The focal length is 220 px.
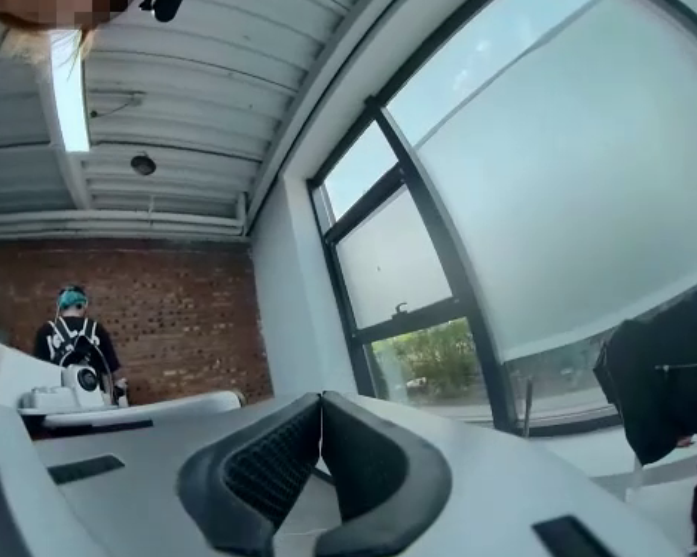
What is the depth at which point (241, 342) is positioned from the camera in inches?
84.24

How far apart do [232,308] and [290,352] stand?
932mm

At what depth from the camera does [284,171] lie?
1865mm

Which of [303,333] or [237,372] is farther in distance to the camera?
[237,372]

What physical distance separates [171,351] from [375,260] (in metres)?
2.00

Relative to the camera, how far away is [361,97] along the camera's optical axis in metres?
1.37

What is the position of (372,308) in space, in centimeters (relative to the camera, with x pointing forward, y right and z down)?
(152.0, 16.4, 20.3)

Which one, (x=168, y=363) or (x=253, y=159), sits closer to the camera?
(x=168, y=363)

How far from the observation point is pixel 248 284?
2447 mm

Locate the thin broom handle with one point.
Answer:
[528,407]

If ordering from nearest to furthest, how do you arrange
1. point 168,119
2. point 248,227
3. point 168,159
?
point 168,119
point 168,159
point 248,227

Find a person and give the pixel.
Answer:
[75, 329]

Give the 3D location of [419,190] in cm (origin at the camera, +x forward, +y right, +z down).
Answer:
(115.9, 39.3, -47.5)

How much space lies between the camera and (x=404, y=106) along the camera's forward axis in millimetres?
1275

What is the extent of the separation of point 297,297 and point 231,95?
1.68 metres

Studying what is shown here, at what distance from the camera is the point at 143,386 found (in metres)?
1.39

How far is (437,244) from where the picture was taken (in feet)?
3.58

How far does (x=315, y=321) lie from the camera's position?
1.52 m

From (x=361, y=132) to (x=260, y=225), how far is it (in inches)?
56.90
